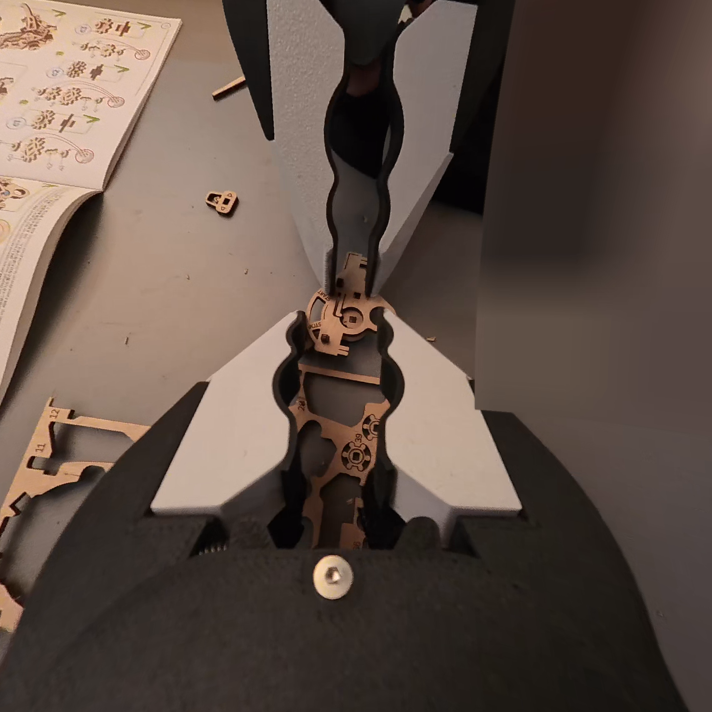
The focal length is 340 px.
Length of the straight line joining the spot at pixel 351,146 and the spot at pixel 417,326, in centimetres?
11.4 centimetres
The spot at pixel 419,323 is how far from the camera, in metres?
0.172 metres
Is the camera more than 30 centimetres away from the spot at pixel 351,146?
nope
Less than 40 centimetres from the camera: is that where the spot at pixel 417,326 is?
yep
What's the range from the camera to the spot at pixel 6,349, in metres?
0.140 metres
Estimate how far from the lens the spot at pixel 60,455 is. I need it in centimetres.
13.8 centimetres
